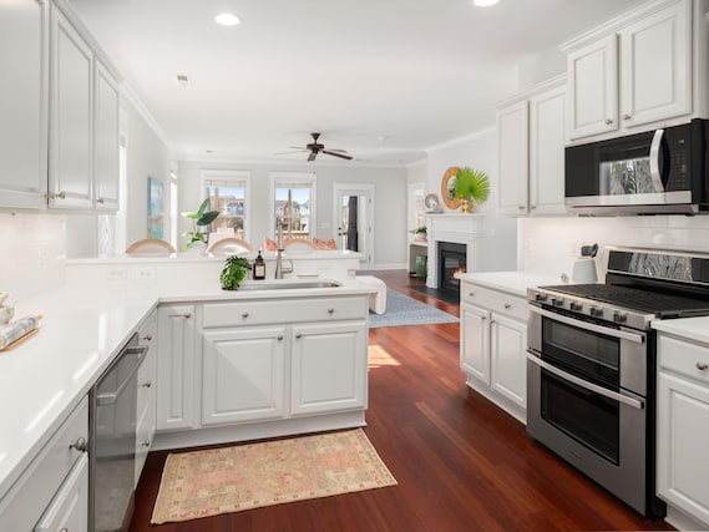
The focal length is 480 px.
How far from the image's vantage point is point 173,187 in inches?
372

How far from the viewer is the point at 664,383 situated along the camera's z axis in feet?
6.36

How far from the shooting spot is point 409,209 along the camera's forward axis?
1125cm

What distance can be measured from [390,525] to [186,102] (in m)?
4.99

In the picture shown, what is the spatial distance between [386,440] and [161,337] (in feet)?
4.53

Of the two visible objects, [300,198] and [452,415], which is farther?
[300,198]

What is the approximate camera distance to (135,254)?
3.38 meters

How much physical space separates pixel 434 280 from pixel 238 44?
5776 millimetres

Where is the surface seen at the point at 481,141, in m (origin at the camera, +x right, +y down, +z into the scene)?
(1.93, -1.90, 7.35)

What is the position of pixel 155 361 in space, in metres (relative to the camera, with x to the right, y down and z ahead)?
(-1.03, 0.50, 2.50)

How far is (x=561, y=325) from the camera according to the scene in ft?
8.11

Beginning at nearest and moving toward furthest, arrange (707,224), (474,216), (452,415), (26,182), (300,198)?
(26,182), (707,224), (452,415), (474,216), (300,198)

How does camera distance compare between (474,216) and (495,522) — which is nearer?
(495,522)

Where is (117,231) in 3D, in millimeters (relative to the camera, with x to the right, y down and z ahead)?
(-2379, -350, 4869)

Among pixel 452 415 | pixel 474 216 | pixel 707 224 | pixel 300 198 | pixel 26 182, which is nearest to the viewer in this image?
pixel 26 182

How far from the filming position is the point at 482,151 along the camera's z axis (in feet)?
24.1

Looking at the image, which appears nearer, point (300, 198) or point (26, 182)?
point (26, 182)

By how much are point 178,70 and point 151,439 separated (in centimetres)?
324

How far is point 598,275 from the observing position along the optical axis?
2979mm

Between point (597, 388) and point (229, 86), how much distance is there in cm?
420

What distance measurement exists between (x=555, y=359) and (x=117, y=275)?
2.52 meters

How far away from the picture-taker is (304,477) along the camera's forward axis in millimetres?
2382

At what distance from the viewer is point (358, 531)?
77.4 inches
